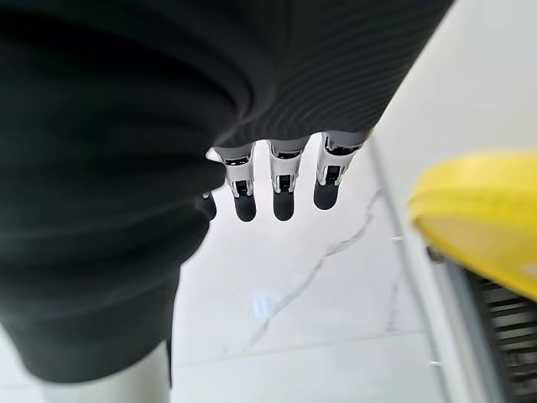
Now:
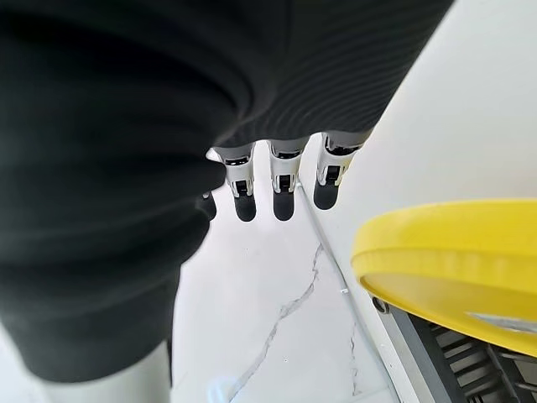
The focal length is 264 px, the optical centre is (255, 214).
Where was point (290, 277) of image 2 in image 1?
[342, 219]
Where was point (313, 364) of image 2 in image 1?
[352, 299]
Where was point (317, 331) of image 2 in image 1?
[361, 271]
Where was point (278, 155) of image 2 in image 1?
on the gripper
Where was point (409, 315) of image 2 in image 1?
[460, 268]
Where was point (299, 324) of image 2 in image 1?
[344, 263]
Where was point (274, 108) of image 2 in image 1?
on the gripper
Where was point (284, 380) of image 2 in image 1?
[323, 307]
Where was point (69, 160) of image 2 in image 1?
on the gripper
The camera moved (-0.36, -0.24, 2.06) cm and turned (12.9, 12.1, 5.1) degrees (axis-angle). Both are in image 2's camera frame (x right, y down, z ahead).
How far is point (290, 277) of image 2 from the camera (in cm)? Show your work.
Match in image 1: (342, 219)
Lens distortion: small
Without the rotation = (342, 219) rotated by (-12.9, -12.1, -5.1) degrees = (287, 273)
Parallax in y = 273 − 277 = -4 px, too small to triangulate
Depth ≈ 47.5 cm
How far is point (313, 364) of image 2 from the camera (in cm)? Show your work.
Match in image 1: (352, 299)
Lens distortion: small
Without the rotation = (352, 299) rotated by (-12.9, -12.1, -5.1) degrees = (309, 356)
Parallax in y = 356 − 364 = -8 px, too small to triangulate
Depth ≈ 45.9 cm
